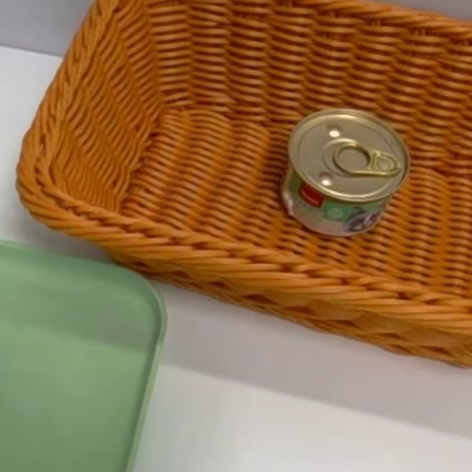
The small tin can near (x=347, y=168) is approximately 61 mm in width.
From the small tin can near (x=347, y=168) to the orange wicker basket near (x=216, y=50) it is 113 mm.
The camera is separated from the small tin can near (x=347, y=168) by 386 mm.
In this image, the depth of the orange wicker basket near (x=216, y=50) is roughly 428 mm.
